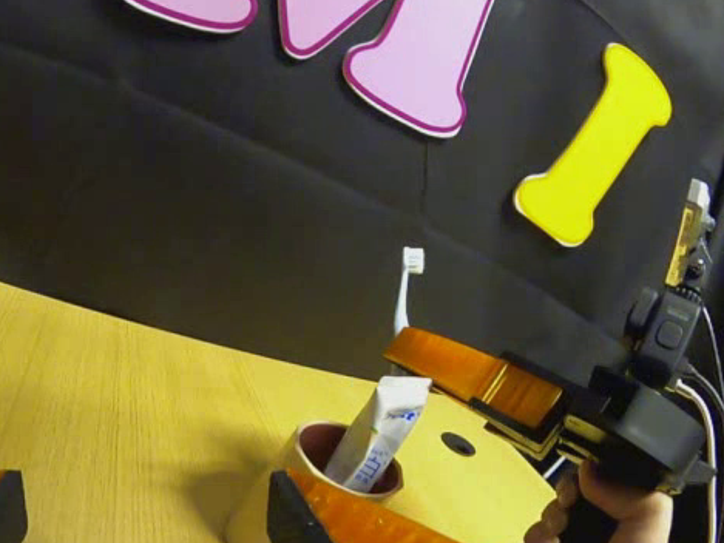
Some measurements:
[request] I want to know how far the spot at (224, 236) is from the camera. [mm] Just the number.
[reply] 457
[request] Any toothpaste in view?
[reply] yep
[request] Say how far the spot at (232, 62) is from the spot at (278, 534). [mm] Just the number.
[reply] 385
